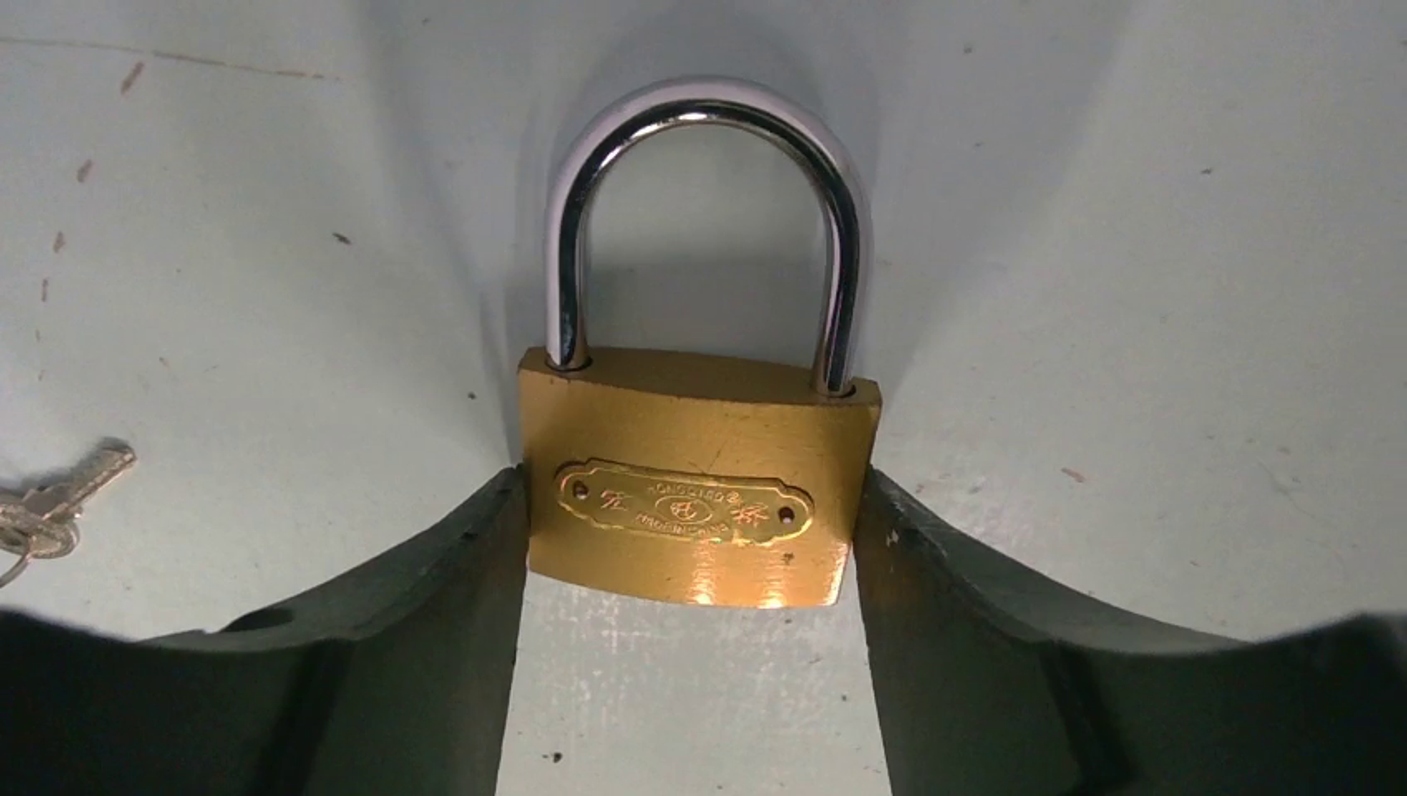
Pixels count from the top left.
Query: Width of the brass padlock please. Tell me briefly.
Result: The width of the brass padlock is 0.054 metres.
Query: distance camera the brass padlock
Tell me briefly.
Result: Seen from the camera, the brass padlock lies at a depth of 0.126 metres.
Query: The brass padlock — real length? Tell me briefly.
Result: At its longest, the brass padlock measures roughly 0.093 metres.
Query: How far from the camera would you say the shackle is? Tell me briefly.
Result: Measured from the camera, the shackle is 0.108 metres away.
